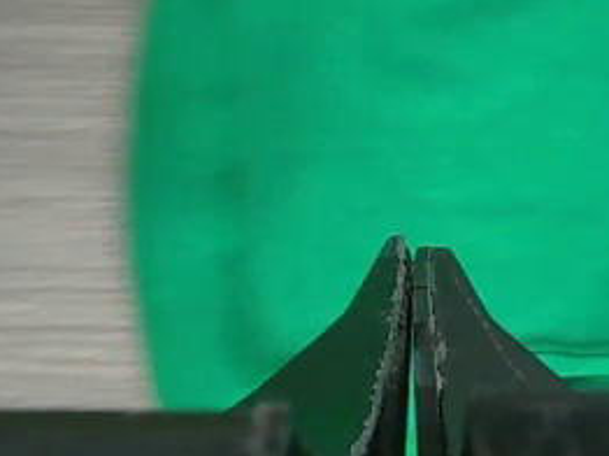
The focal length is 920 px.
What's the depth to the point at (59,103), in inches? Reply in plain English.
It's 9 inches away.
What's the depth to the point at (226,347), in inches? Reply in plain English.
Depth: 10 inches.
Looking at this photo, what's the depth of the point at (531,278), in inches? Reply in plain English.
The depth is 9 inches.
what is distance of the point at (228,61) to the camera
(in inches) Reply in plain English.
It's 9 inches away.
